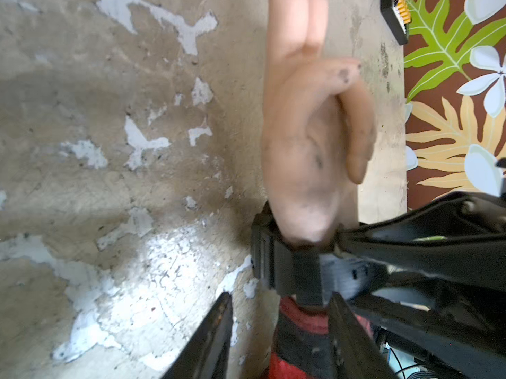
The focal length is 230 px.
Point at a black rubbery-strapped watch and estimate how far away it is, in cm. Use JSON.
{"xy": [309, 273], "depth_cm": 10.6}
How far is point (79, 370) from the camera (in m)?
0.096
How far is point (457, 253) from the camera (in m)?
0.086
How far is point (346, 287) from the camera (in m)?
0.108
